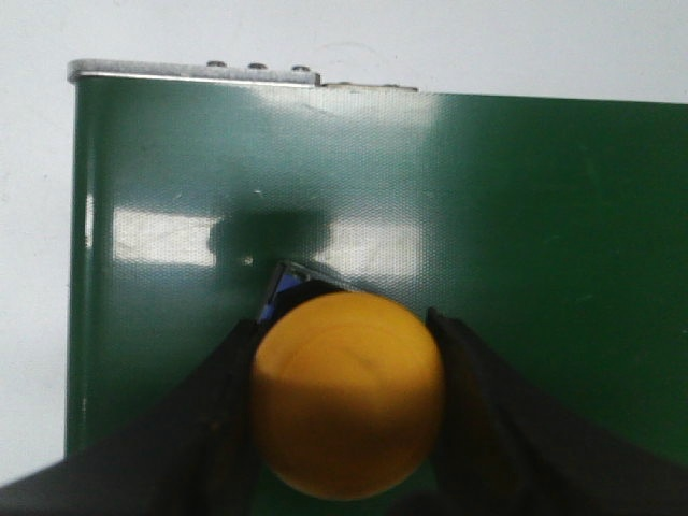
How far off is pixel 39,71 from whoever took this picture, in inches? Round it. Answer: Approx. 9 in
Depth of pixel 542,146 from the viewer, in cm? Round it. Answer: Approx. 18 cm
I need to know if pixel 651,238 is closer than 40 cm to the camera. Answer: Yes
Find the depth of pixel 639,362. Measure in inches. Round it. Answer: Approx. 7 in
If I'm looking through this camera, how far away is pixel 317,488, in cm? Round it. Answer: Approx. 10 cm
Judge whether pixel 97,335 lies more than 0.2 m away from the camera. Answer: No
